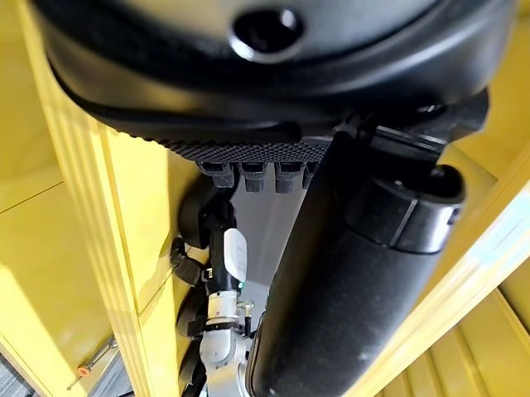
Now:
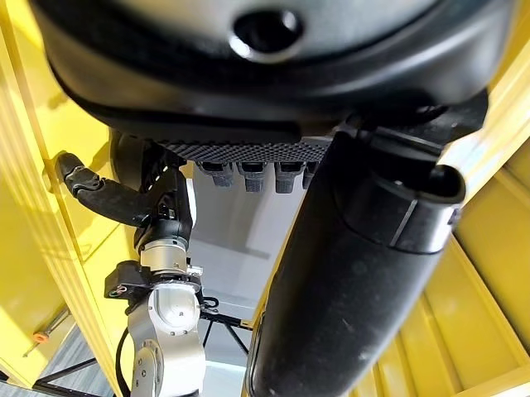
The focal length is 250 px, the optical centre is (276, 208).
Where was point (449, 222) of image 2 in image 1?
on the gripper
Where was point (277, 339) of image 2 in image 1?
on the gripper
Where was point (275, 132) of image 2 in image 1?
on the gripper
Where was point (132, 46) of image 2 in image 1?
on the gripper
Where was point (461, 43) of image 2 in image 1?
on the gripper
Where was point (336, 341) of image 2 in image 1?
on the gripper
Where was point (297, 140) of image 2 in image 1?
on the gripper
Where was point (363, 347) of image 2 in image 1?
on the gripper
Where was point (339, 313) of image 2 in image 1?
on the gripper
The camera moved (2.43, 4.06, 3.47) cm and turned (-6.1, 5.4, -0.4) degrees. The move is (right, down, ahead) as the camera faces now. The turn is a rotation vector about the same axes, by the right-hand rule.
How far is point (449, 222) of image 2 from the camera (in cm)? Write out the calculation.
Same point in image 1: it moves with the camera, so can't triangulate
Depth by eye ≈ 5.9 cm
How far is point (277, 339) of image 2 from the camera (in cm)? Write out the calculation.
Same point in image 1: it moves with the camera, so can't triangulate
Depth by eye ≈ 8.8 cm
